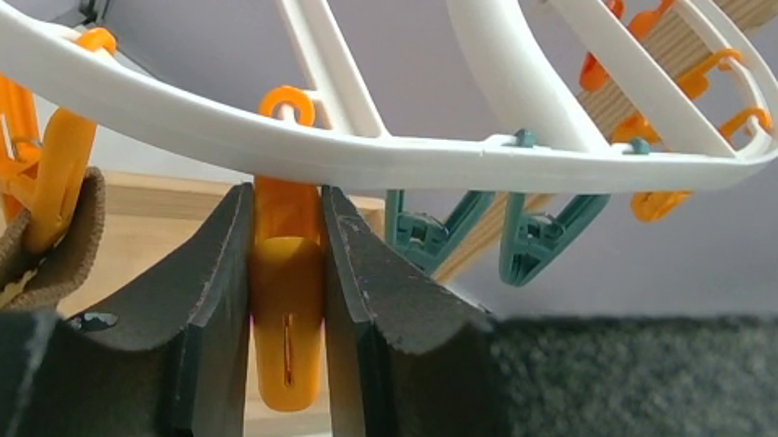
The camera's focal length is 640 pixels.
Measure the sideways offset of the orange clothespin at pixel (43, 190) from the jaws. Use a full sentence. To be in line with the orange clothespin at pixel (43, 190), the fingertips should slide 6 cm left.
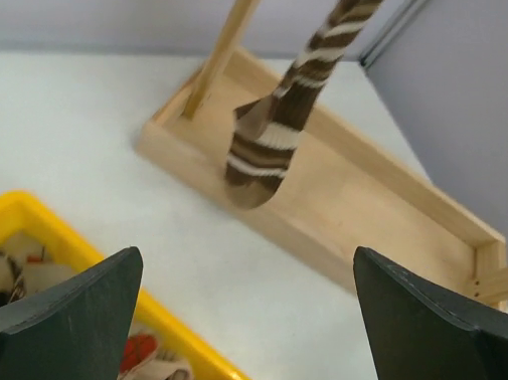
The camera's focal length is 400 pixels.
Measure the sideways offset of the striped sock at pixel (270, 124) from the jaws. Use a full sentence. To be in line with the striped sock at pixel (270, 124), the fingertips should slide 2 cm right.
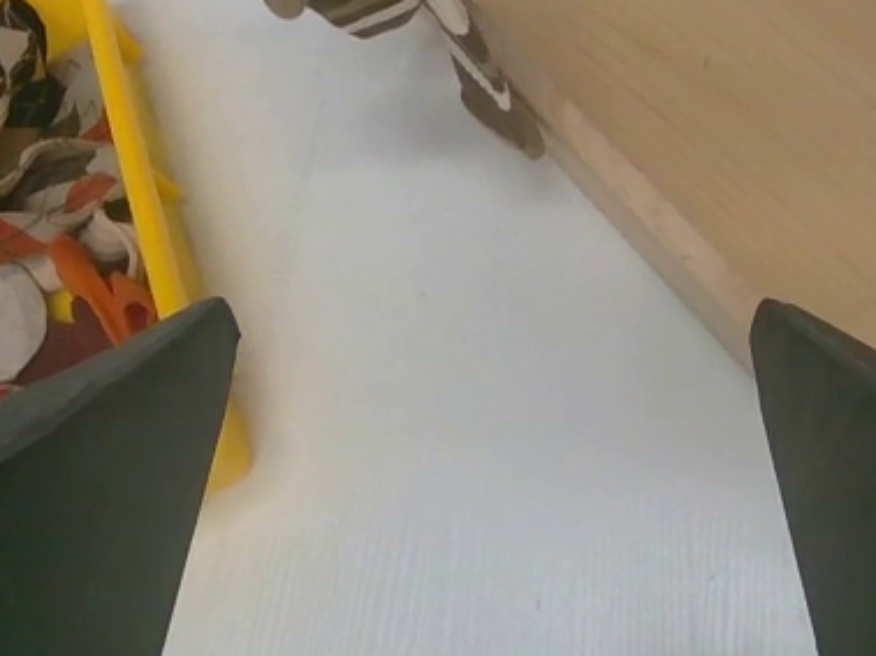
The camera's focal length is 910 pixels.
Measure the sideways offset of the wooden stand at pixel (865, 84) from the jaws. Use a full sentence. To be in line with the wooden stand at pixel (865, 84), the fingertips should slide 18 cm right.
